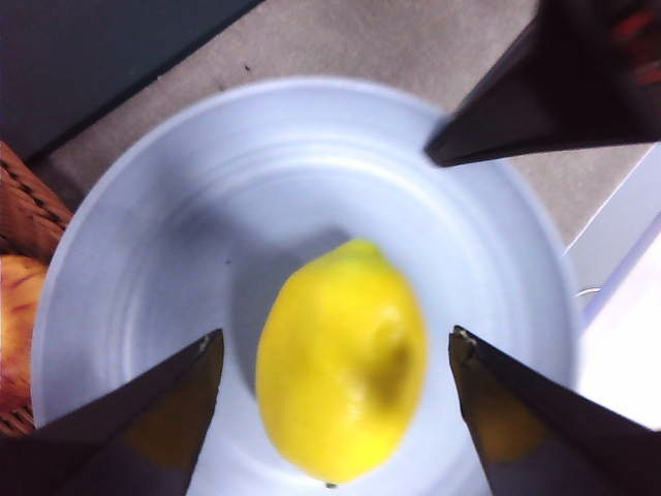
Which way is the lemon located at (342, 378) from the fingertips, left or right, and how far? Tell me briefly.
That's 0.001 m right.
